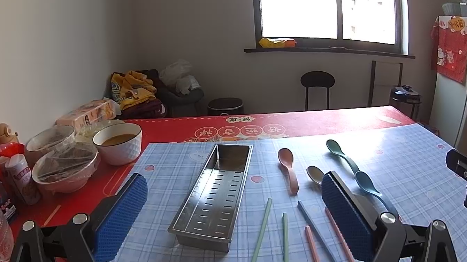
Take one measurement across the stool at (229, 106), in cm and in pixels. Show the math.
Physical size ≈ 22.6 cm
Edges: (207, 106), (243, 106)
Size in the image = 243 − 207 = 36 px
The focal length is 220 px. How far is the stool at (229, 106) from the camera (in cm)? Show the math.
Distance from the camera = focal length × physical size ÷ size in the image = 220 × 22.6 ÷ 36 = 138.1 cm
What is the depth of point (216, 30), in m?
1.383
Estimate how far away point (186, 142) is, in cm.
63.1
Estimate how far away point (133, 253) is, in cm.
26.1
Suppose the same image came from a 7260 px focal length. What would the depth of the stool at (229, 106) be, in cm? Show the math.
Distance from the camera = focal length × physical size ÷ size in the image = 7260 × 22.6 ÷ 36 = 4557.7 cm
